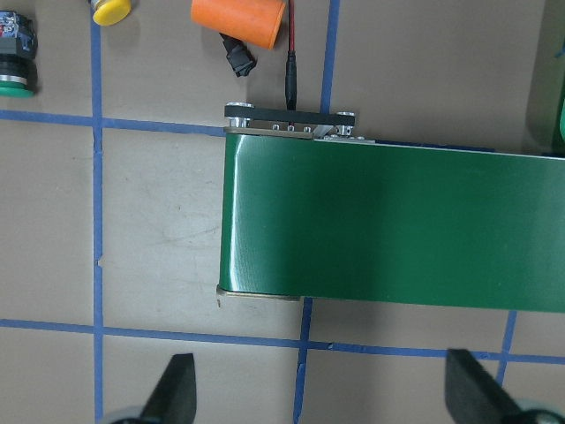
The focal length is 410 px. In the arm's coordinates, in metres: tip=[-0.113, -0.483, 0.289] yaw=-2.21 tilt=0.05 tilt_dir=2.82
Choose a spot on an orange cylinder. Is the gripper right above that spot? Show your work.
Orange cylinder: at (252, 21)
Spot straight below the gripper: (296, 237)
Offset right in the image ≈ -0.037 m
Offset up in the image ≈ 0.198 m
Image right, in the arm's axes = (cos(yaw), sin(yaw)) = (cos(-2.21), sin(-2.21)) = (-0.597, -0.803)
Image up, in the arm's axes = (-sin(yaw), cos(yaw)) = (0.803, -0.597)
Move = offset right × image right + offset up × image up = -0.037 × (-0.597, -0.803) + 0.198 × (0.803, -0.597) = (0.181, -0.088) m
Target = tip + move = (-0.113, -0.483) + (0.181, -0.088) = (0.068, -0.571) m
Length of the move = √(0.181² + (-0.088)²) = 0.201 m
Lined up (within 0.02 m)? 0.201 ≥ 0.02, so no
